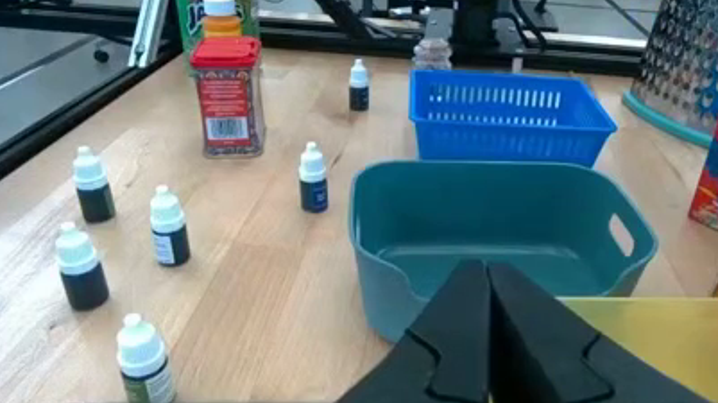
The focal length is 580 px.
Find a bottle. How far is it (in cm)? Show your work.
Position in the image: (169, 219)
Endpoints: (162, 185), (175, 266)
Apparent size = √((175 − 162)² + (266 − 185)²) = 82 px
Actual size ≈ 4.9 cm
Distance from the camera = focal length × actual size / apparent size = 580 × 4.9 / 82 = 34.7 cm
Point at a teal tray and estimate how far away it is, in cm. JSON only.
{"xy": [521, 215], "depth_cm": 36.8}
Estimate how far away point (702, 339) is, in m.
0.247
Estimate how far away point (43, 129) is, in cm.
47.9
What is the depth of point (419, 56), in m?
0.587
